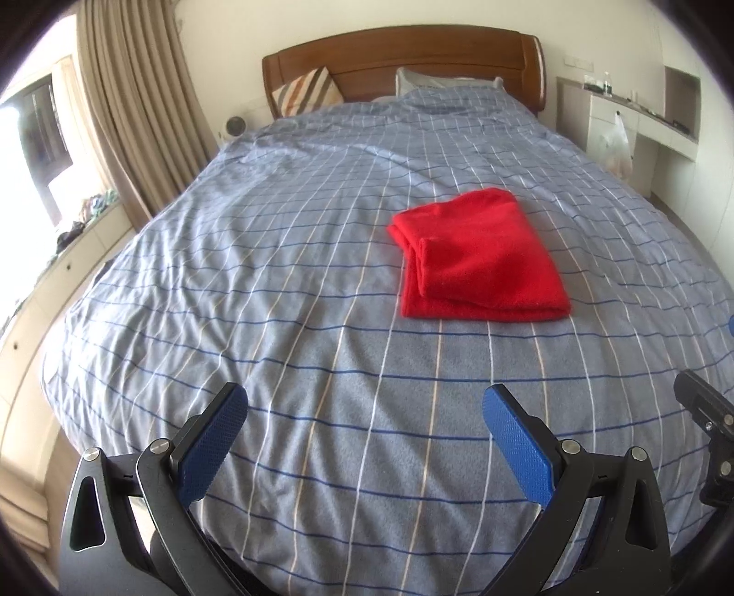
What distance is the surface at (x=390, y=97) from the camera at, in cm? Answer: 127.2 centimetres
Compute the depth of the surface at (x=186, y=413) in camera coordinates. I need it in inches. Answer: 9.3 inches
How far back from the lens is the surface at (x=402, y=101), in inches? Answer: 44.7 inches
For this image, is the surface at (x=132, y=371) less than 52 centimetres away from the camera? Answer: yes
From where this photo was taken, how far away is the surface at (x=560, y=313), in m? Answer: 0.240 metres
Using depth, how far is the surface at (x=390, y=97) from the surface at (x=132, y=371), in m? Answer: 1.658 metres
